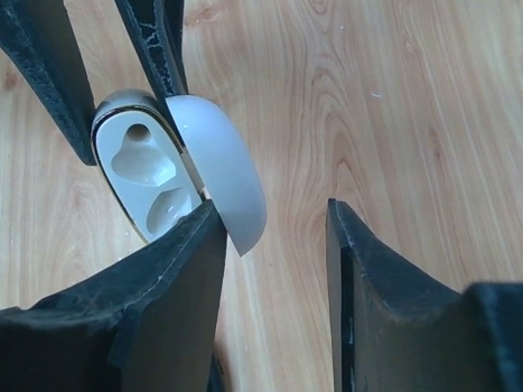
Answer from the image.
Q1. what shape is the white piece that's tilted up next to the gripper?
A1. a rounded oval with a smooth, curved face

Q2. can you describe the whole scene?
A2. a small white case, which looks like an earbud case, sits open on a light wood-grain surface. two dark pieces reach in from the top left against the case, and two black gripper fingers come in from the bottom, the left one close to the open lid. the rest of the surface is mostly bare.

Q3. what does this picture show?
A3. a small white oval case with its lid standing open on a wooden surface, with black gripper fingers around it.

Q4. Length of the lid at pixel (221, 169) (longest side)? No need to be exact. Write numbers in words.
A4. Four centimetres

